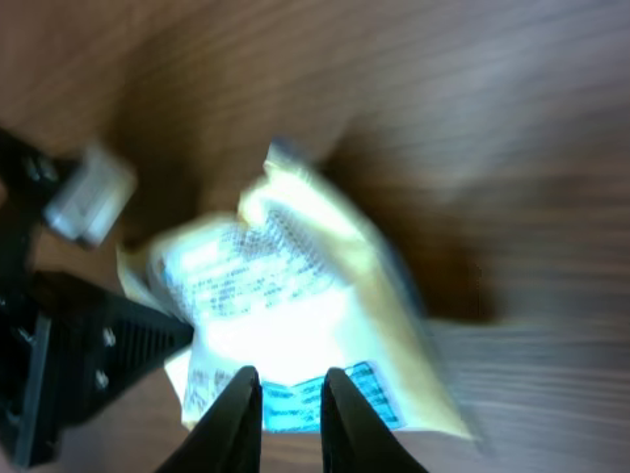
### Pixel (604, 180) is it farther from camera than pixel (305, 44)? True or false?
False.

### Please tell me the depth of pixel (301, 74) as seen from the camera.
20.0 centimetres.

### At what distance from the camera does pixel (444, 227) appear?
19.1 centimetres.

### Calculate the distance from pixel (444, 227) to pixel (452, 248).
1.0 centimetres.

